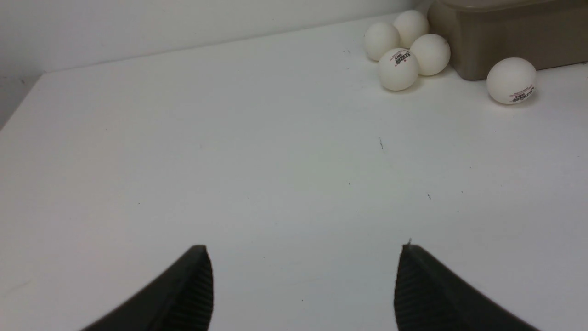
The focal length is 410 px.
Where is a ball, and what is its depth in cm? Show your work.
Location: (398, 63)
Endpoints: (392, 49), (404, 89)
Size in pixels = sqrt((404 - 392)^2 + (89 - 49)^2) = 42 px
Real size ≈ 4.0 cm
Depth = focal length * real size / size in pixels = 410 * 4.0 / 42 = 39.0 cm
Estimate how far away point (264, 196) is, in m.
0.335
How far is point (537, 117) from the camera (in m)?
0.360
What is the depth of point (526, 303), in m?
0.242
